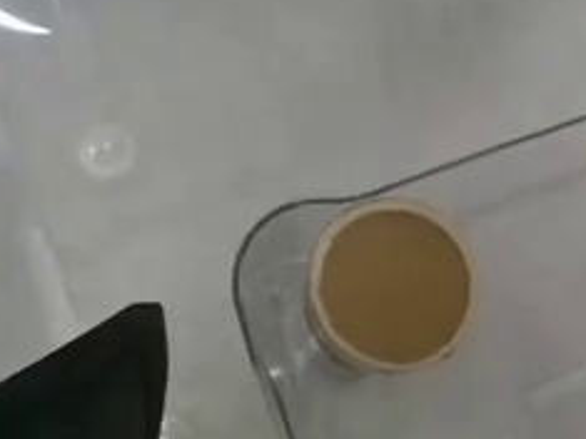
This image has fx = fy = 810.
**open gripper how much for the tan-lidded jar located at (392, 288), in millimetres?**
57

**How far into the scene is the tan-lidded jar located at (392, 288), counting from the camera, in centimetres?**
27.8

